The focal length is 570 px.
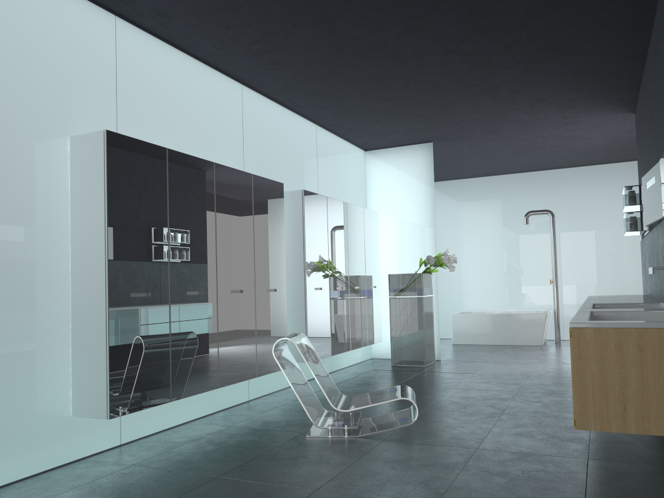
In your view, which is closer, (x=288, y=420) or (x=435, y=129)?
(x=288, y=420)

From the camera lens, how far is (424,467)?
4.10m

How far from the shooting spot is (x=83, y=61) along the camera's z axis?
4763mm

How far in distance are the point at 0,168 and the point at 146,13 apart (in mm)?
2000

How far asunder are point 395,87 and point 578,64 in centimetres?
213

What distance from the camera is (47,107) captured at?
443 cm

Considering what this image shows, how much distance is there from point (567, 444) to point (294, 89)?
16.5ft

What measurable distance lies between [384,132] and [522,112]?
2.14 m

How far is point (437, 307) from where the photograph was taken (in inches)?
388

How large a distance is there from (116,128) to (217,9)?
54.2 inches

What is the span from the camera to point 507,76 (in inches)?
273

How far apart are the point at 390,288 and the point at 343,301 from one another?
52.2 inches

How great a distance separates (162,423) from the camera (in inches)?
213

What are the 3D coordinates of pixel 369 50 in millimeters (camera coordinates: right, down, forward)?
(399, -2223, 6049)

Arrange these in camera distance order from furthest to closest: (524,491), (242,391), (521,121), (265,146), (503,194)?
(503,194) > (521,121) > (265,146) > (242,391) > (524,491)

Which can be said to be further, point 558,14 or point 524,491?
point 558,14

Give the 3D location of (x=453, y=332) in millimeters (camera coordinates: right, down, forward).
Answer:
(2622, 1541, 12398)

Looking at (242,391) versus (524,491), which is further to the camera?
(242,391)

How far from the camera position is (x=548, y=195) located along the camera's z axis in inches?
503

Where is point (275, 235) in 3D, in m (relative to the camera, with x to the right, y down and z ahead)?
(-0.66, -0.31, 6.68)

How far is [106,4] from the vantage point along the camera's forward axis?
4930 millimetres

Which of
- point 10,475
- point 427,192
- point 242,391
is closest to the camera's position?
point 10,475

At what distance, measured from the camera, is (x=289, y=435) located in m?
5.12
